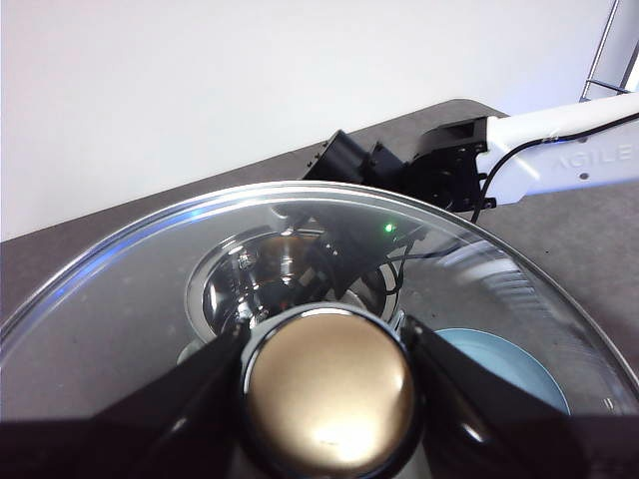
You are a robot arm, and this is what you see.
**Could you tell me how far apart the point at (x=101, y=63) and the point at (x=496, y=154) really are? In meters, please.**
Around 0.629 m, point to point.

**Camera distance of the point at (x=77, y=94)? In meters, please.**
The depth is 0.715 m.

**Give an estimate of the distance between the point at (x=77, y=94) and the point at (x=572, y=430). In meters, please.**
Somewhere around 0.822 m.

**Which is at less depth: the point at (x=411, y=464) or the point at (x=460, y=423)?**
Pretty sure it's the point at (x=460, y=423).

**What's the camera's distance to the point at (x=101, y=63)? In meters, please.**
Roughly 0.710 m.

**Between the point at (x=411, y=464) and the point at (x=460, y=423), what's the distance? In meters, please.**
Around 0.029 m, point to point.

**Which one is deeper in the image, the point at (x=496, y=154) or the point at (x=572, y=430)?**
The farther one is the point at (x=496, y=154).

